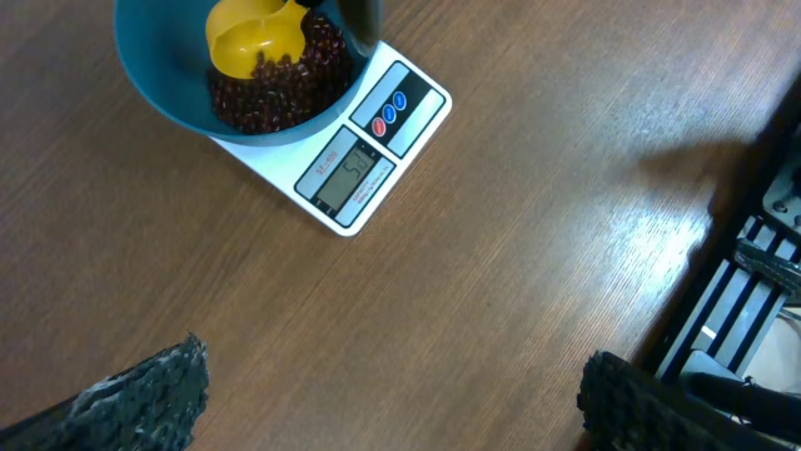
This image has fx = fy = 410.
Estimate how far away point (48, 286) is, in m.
0.32
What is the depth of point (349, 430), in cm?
31.9
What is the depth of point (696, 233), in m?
0.36
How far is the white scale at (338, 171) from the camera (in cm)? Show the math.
Real size ~ 15.2 cm
Opposite edges: (282, 192), (391, 49)
Size in pixels = sqrt((391 - 282)**2 + (192 - 49)**2) = 180 px
Depth = focal length * real size / size in pixels = 410 * 15.2 / 180 = 34.6 cm
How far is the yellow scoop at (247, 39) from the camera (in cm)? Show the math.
Real size ~ 7.1 cm
Opposite edges: (207, 39), (304, 39)
Size in pixels = 304 - 207 = 97 px
Depth = focal length * real size / size in pixels = 410 * 7.1 / 97 = 30.0 cm
